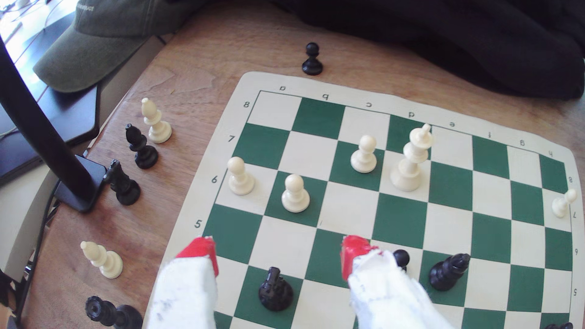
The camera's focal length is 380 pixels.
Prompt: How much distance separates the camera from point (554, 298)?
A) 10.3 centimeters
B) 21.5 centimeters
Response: B) 21.5 centimeters

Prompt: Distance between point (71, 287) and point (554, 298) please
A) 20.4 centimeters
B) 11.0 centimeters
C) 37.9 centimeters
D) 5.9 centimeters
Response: C) 37.9 centimeters

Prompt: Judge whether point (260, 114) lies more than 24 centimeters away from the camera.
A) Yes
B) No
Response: A) Yes

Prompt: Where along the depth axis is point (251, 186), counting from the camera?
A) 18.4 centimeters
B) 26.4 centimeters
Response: B) 26.4 centimeters

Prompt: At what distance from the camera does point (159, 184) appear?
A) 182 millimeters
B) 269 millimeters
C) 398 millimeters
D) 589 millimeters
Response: B) 269 millimeters

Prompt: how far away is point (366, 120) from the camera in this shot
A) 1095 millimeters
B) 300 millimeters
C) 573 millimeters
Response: B) 300 millimeters

